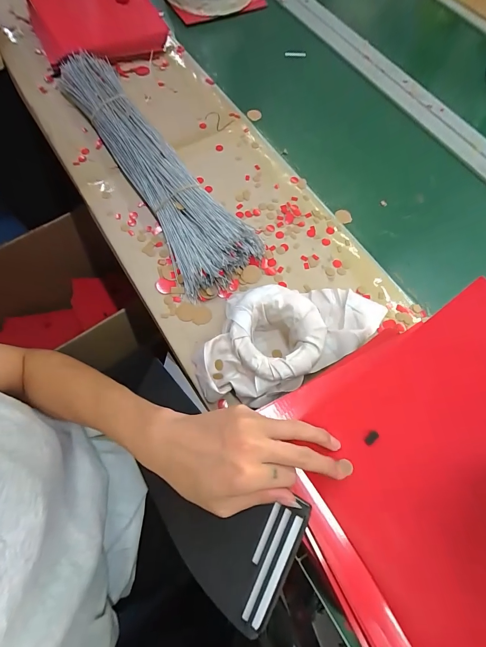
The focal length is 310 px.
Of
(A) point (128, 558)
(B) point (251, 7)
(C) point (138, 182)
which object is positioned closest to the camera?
(A) point (128, 558)

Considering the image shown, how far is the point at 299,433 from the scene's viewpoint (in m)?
0.262

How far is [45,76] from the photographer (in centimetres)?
62.9

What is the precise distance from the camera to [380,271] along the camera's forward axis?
1.564ft

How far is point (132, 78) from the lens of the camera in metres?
0.645

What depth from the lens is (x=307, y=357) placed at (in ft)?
1.224

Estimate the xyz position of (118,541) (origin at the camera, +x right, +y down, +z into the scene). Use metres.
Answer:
(-0.156, 0.274, 0.394)

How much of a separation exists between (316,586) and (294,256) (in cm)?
42.3

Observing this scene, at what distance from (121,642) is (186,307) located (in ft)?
1.485

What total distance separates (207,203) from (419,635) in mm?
519

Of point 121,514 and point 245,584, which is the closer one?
point 245,584

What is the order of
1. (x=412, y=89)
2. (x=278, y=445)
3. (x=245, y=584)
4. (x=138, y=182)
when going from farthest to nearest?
1. (x=412, y=89)
2. (x=138, y=182)
3. (x=245, y=584)
4. (x=278, y=445)

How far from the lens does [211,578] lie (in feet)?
0.964

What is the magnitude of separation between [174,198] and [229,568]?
469 millimetres

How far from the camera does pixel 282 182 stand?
0.549m

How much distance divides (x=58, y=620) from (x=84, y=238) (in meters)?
0.927

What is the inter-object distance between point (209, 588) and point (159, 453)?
0.144 m

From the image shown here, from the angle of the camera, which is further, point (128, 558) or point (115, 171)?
point (115, 171)

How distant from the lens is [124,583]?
1.297 ft

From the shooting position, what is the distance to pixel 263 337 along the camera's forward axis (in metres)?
0.436

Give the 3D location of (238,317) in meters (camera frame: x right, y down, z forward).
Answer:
(-0.006, -0.007, 0.386)

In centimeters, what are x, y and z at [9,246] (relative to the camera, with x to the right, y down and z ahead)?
(-63.1, -20.9, 85.0)

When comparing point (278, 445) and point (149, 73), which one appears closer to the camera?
point (278, 445)
